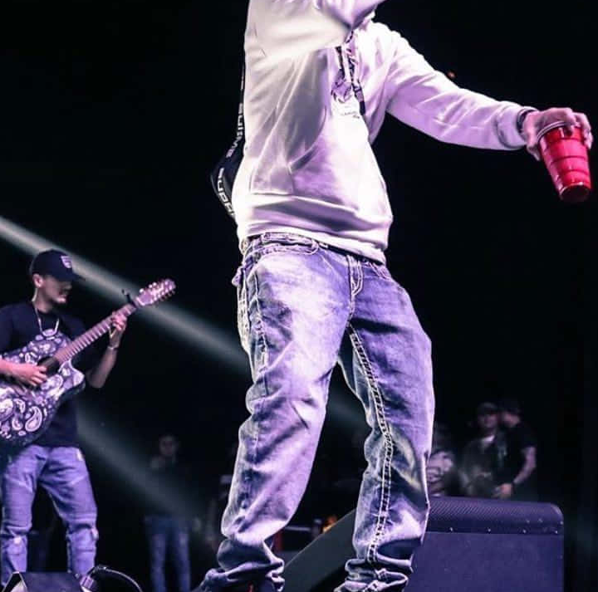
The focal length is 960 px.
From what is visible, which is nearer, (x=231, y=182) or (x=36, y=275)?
(x=231, y=182)

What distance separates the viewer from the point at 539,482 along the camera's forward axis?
8.51 meters

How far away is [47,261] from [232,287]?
4752mm

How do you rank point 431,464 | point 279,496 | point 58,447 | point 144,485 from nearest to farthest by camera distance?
point 279,496
point 58,447
point 431,464
point 144,485

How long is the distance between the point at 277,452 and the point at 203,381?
8250mm

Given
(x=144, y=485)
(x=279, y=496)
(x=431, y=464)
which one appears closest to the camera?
(x=279, y=496)

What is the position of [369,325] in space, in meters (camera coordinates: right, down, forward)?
(0.17, 0.07, 2.31)

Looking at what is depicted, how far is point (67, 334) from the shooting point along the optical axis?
5.41m

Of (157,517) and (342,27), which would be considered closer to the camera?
(342,27)

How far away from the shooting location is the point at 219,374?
33.6ft

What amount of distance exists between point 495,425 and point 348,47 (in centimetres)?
554

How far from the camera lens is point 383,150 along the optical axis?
9.07 metres

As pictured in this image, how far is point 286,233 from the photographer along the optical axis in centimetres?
224

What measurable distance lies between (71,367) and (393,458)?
3.32 m

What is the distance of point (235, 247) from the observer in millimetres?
9759

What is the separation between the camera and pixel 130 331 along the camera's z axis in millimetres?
10051

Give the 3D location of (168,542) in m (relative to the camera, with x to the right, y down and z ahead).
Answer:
(-1.11, 2.11, 8.39)

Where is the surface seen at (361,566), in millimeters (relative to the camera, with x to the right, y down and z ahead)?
(145, 622, 2220)

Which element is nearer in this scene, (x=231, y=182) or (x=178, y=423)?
(x=231, y=182)

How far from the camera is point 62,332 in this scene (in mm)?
5399

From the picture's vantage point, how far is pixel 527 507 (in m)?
2.79

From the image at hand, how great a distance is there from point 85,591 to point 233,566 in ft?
1.42

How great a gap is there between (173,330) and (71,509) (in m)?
5.13
